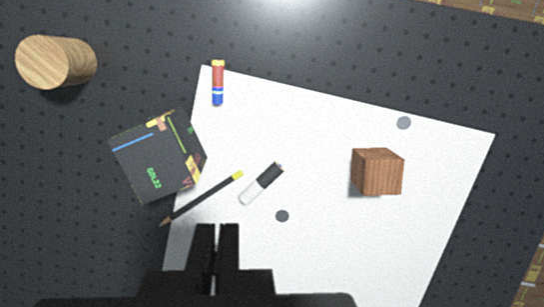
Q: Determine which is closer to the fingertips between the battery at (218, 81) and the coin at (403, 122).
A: the battery
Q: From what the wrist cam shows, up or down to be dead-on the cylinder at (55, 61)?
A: up
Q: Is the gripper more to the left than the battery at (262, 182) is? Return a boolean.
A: true
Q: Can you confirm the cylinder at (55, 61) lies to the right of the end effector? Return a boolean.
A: false
